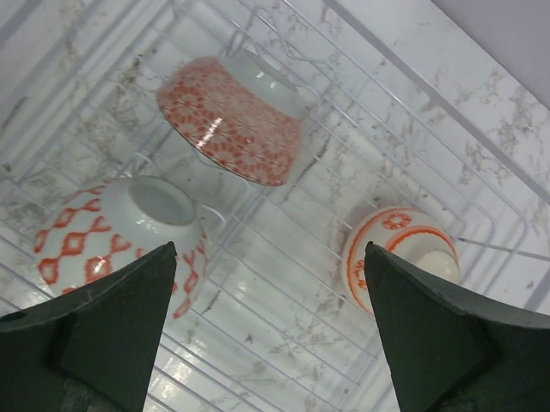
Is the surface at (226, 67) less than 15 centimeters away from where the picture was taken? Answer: no
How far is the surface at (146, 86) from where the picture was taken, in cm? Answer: The camera is 31.5 centimeters from the surface at (146, 86).
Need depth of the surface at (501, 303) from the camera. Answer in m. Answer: Depth: 0.084 meters.
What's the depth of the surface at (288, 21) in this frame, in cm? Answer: Maybe 33.6 centimeters.
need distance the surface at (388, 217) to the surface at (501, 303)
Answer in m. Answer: Around 0.230 meters.
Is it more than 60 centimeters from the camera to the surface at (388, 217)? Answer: no
